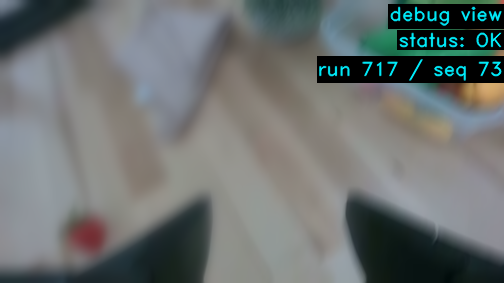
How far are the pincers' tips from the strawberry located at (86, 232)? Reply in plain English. The distance from the fingertips to the strawberry located at (86, 232) is 9.8 inches.
